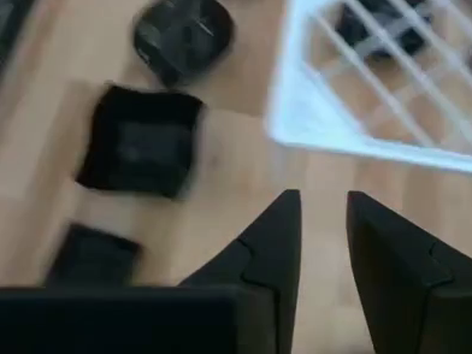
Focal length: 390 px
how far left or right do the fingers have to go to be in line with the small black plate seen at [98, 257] 16.0cm to the left.
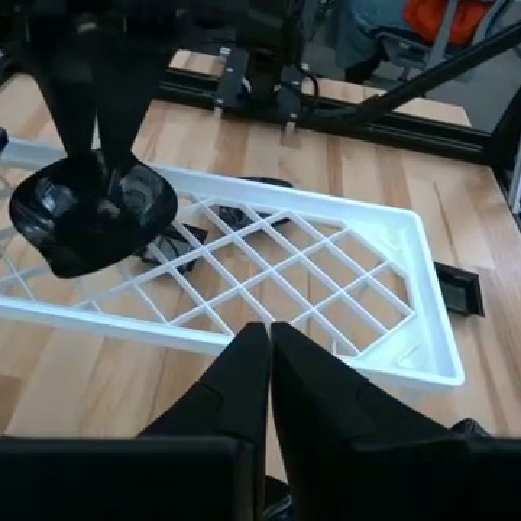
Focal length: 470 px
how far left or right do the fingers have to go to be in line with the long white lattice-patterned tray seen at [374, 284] 8.0cm to the right.
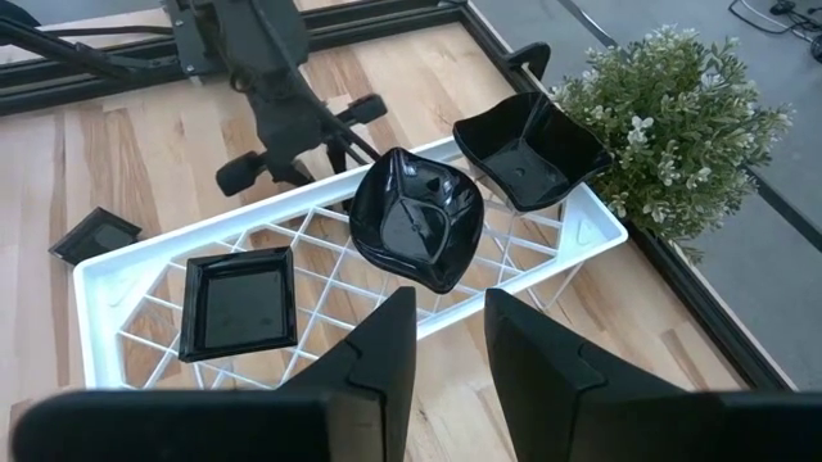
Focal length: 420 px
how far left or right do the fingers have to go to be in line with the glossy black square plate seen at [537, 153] 8.0cm to the right.
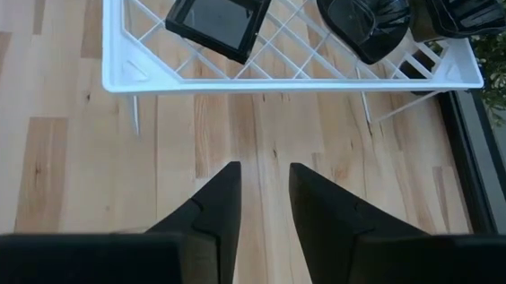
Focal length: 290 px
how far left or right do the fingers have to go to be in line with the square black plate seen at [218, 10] 2.8cm to the left.
